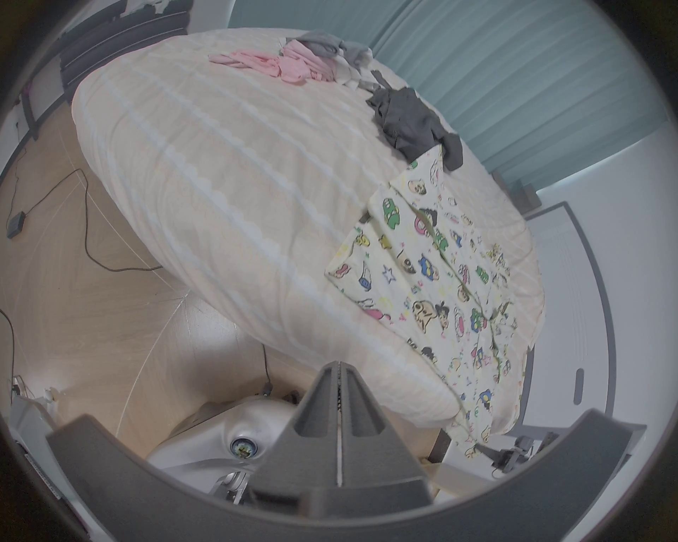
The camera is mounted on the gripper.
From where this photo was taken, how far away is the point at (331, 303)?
~20.9 cm.
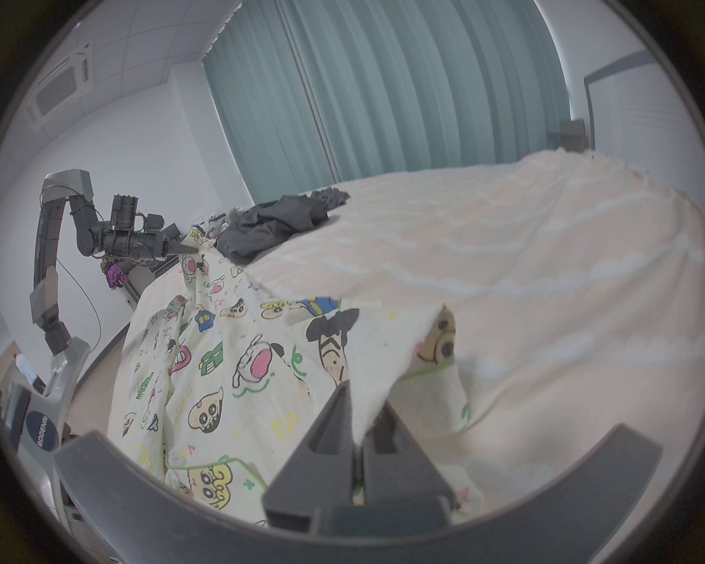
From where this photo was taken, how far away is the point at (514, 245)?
~17.1 cm.
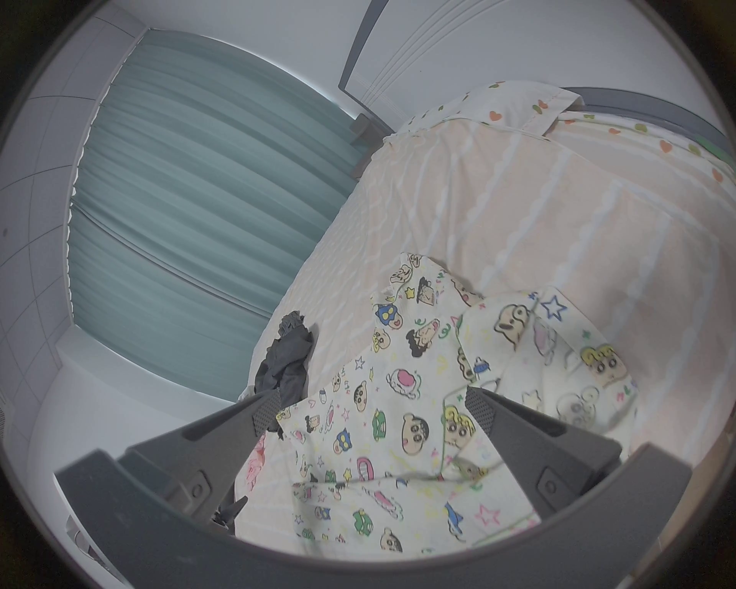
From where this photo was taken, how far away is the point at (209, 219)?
~117.4 cm.
